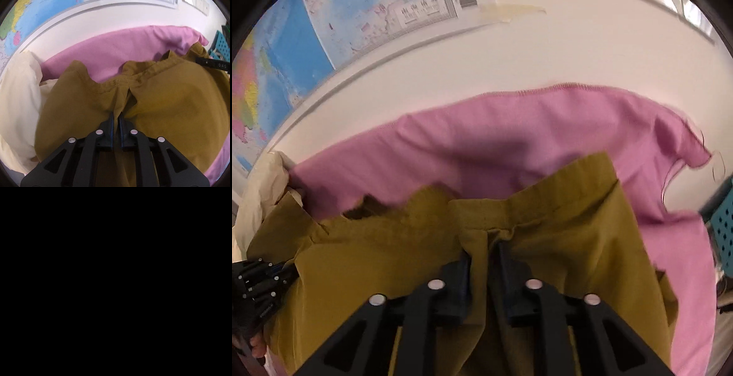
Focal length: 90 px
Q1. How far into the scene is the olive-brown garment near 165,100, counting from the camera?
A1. 12.1 centimeters

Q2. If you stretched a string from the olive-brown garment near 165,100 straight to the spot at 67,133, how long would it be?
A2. 14.4 centimeters

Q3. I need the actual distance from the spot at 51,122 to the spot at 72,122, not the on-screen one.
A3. 3.0 centimeters

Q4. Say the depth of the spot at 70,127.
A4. 9.5 centimeters

